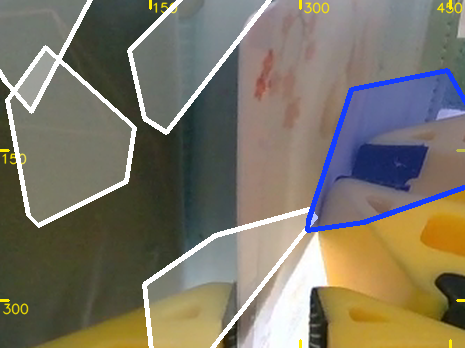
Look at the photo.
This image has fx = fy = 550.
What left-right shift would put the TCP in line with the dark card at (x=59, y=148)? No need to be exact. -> left by 0.03 meters
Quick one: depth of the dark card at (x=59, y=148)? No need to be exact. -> 0.07 meters
